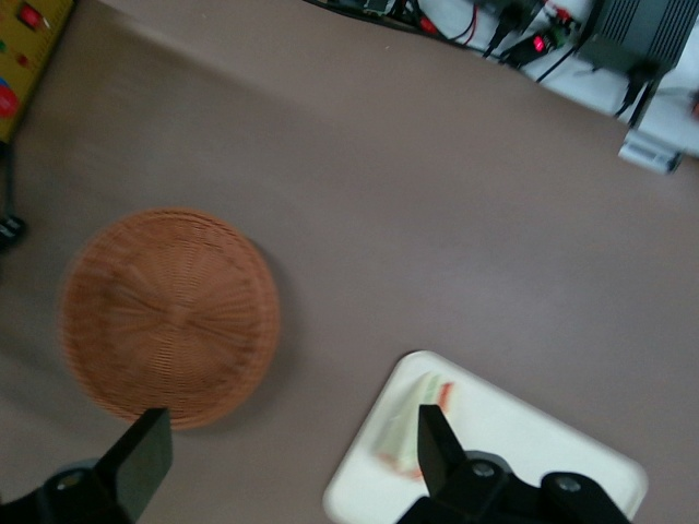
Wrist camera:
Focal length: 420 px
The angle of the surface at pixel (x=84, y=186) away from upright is 90°.
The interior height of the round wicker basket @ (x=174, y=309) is 4.0 cm.
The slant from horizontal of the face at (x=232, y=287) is 1°.
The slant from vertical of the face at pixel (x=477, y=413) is 89°.
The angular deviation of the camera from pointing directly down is 4°.
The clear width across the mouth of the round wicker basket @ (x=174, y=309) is 27.5 cm.
